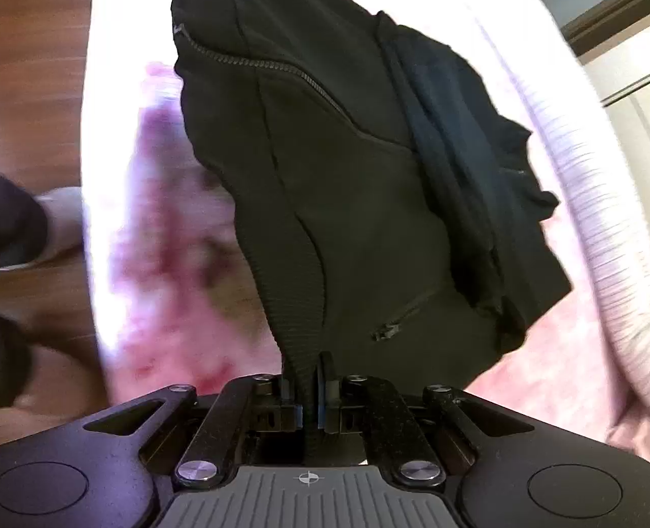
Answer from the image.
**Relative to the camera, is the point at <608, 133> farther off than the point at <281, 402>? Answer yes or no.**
Yes.

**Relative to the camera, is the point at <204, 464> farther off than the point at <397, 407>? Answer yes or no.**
No.

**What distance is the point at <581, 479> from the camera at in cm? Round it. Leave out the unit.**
4

